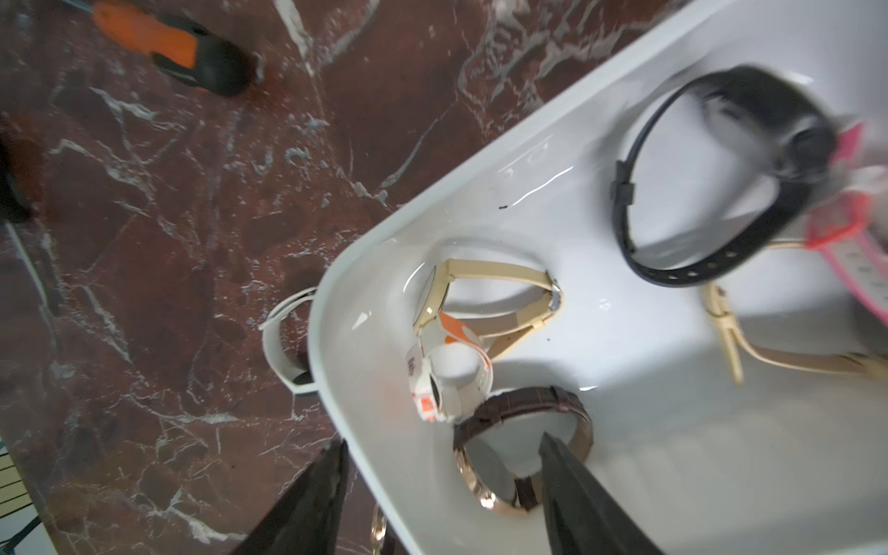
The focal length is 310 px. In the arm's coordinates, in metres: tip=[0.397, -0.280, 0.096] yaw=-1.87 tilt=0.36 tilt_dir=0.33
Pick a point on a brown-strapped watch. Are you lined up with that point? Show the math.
Brown-strapped watch: at (513, 496)
Spot straight below the gripper: (476, 340)
Error right in the picture ≈ 0.024 m
Error up in the picture ≈ -0.071 m
Picture right, in the arm's axes = (cos(yaw), sin(yaw)) = (cos(-1.87), sin(-1.87)) = (-0.295, -0.956)
Picture up, in the arm's axes = (-sin(yaw), cos(yaw)) = (0.956, -0.295)
Move = error right · picture right + error up · picture up = 0.024 · (-0.295, -0.956) + (-0.071) · (0.956, -0.295) = (-0.075, -0.002) m
New position = tip + move = (0.397, -0.280) + (-0.075, -0.002) = (0.322, -0.282) m
Length of the move = √((-0.075)² + (-0.002)²) = 0.075 m
Lined up (within 0.02 m)? 0.075 ≥ 0.02, so no
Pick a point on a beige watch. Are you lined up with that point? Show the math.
Beige watch: at (507, 328)
Spot straight below the gripper: (476, 340)
Error right in the picture ≈ 0.018 m
Error up in the picture ≈ 0.013 m
Picture right, in the arm's axes = (cos(yaw), sin(yaw)) = (cos(-1.87), sin(-1.87)) = (-0.295, -0.956)
Picture up, in the arm's axes = (-sin(yaw), cos(yaw)) = (0.956, -0.295)
Move = error right · picture right + error up · picture up = 0.018 · (-0.295, -0.956) + 0.013 · (0.956, -0.295) = (0.007, -0.021) m
New position = tip + move = (0.397, -0.280) + (0.007, -0.021) = (0.404, -0.301) m
Length of the move = √(0.007² + (-0.021)²) = 0.022 m
Lined up (within 0.02 m)? 0.022 ≥ 0.02, so no
